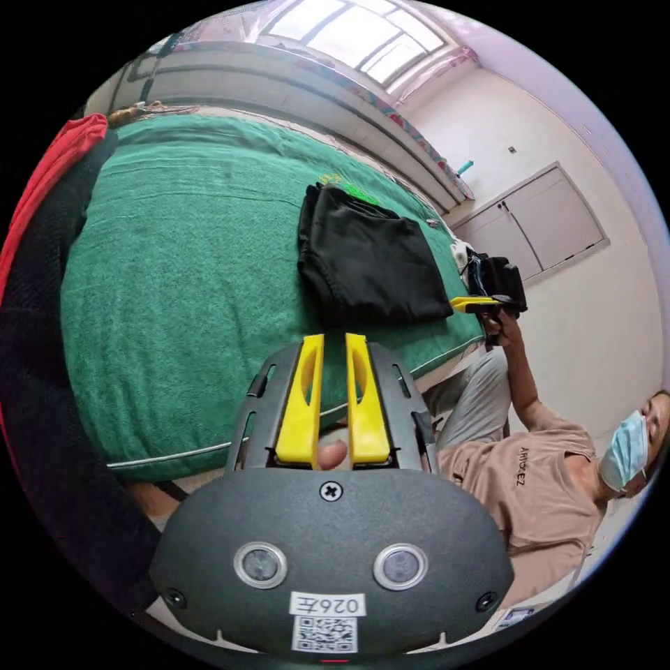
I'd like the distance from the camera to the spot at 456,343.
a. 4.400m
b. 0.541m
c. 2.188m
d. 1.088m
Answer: b.
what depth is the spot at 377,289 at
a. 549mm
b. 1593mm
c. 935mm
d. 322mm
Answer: d.
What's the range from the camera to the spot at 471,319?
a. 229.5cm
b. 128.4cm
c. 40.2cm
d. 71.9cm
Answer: d.
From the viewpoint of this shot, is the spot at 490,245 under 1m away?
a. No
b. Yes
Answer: a.
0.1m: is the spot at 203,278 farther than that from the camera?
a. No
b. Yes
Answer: b.
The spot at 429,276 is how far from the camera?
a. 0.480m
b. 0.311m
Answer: a.
